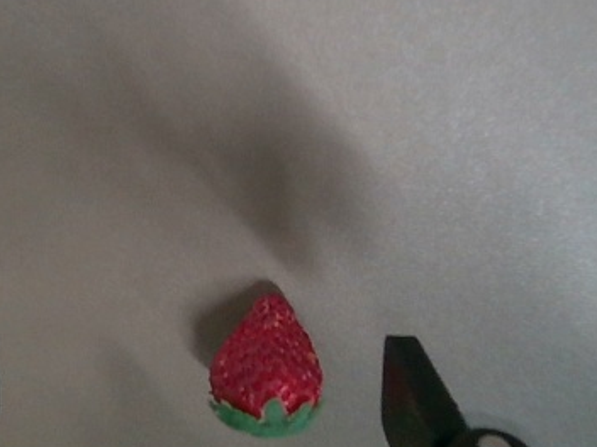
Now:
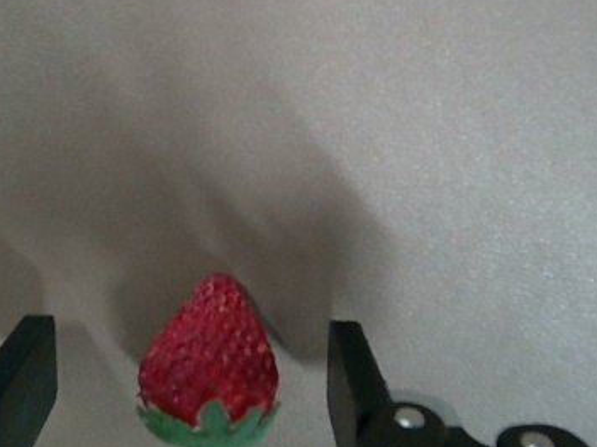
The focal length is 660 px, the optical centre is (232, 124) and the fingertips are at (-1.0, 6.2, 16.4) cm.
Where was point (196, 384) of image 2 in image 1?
[260, 387]
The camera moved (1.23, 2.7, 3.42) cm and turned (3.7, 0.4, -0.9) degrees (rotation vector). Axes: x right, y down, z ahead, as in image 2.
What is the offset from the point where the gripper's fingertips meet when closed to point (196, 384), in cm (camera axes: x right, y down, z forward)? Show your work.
In image 1: (260, 387)
Lens distortion: small
Without the rotation = (260, 387) rotated by (-3.7, -0.4, 0.9) degrees = (252, 438)
Shift in x = 252 - 196 = 56 px
Pixels from centre = 252 - 232 = 20 px
Depth = (focal length · move right - pixels from centre · move ahead) / shift = (660 · 1.23 - 20 · 3.42) / 56 = (811.8 - 68.4) / 56 = 743.4 / 56 = 13.3 cm
Right of the camera = (x - centre x) · depth / focal length = (196 - 232) · 13.3 / 660 = -0.7 cm
Down from the camera = (y - centre y) · depth / focal length = (384 - 124) · 13.3 / 660 = 5.2 cm
From the fingertips = (right, down, depth) - fingertips = (-0.7, 5.2, 13.3) - (-1.0, 6.2, 16.4) = (0.3, -1.0, -3.1) cm
Between the fingers? maybe
